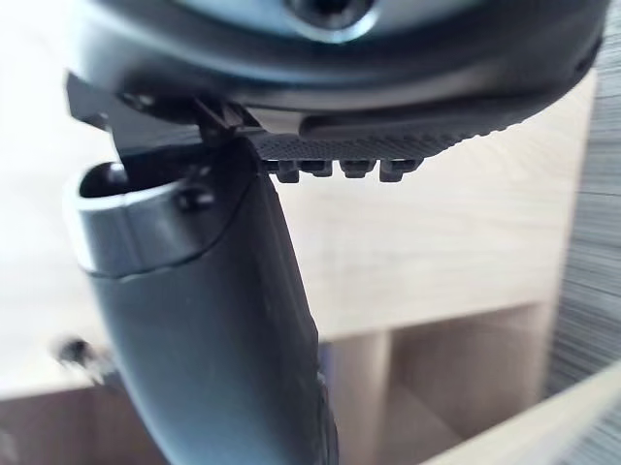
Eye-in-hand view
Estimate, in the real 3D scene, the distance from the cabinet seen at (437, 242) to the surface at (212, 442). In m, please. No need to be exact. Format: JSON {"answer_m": 0.36}
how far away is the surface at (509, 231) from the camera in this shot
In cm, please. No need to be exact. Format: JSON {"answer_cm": 43}
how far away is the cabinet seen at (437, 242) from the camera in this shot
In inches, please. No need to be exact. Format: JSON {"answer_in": 15}
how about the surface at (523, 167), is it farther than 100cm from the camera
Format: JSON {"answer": false}
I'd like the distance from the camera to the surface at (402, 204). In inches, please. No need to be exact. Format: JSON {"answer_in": 13}
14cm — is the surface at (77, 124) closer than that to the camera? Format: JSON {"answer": false}
